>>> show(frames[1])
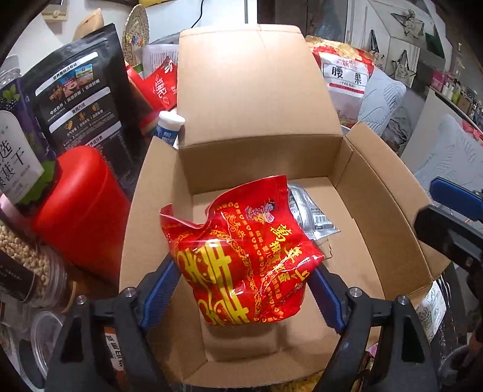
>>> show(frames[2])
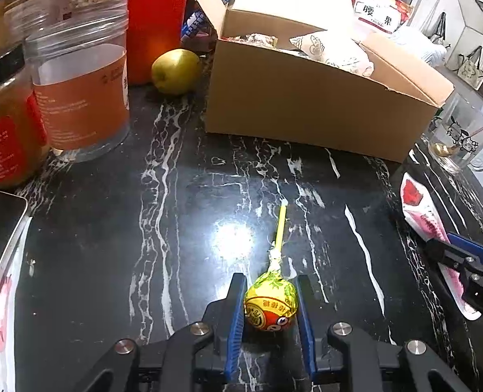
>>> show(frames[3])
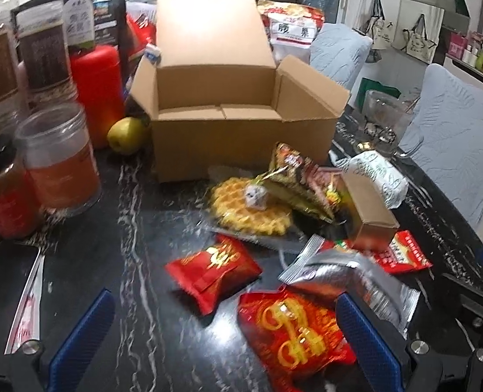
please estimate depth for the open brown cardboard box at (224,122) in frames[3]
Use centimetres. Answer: Approximately 28.3 centimeters.
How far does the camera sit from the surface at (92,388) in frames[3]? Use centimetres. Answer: Approximately 13.8 centimeters.
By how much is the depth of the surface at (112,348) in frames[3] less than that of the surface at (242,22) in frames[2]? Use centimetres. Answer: 15.6 centimeters.
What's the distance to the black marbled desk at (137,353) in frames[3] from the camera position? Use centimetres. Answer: Approximately 16.9 centimeters.
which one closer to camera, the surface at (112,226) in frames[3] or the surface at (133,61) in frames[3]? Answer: The surface at (112,226) in frames[3].
